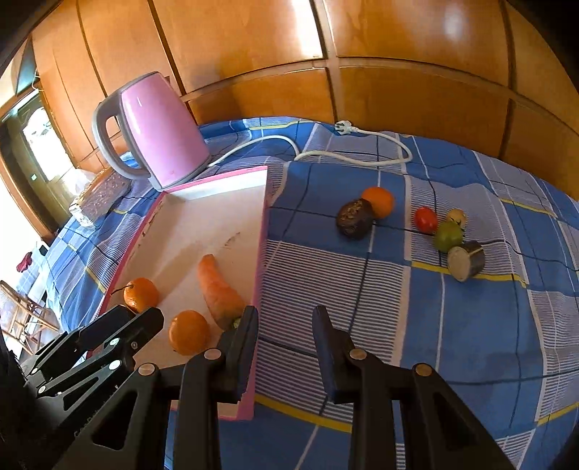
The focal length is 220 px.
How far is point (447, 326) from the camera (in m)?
0.141
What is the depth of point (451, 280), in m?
0.165
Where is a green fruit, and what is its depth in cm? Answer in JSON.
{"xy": [449, 234], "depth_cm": 17.3}
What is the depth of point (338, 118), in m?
0.394
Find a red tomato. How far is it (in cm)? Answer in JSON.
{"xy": [425, 217], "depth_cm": 19.8}
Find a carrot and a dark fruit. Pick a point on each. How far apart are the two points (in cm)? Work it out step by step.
Carrot: at (226, 304), depth ≈ 16.4 cm
Dark fruit: at (354, 219), depth ≈ 20.7 cm
Offset across the image ≈ 13.4 cm
Depth offset = 20.7 - 16.4 = 4.3 cm
Distance = √(offset across the image² + depth offset²) = √(13.4² + 4.3²) = 14.1 cm
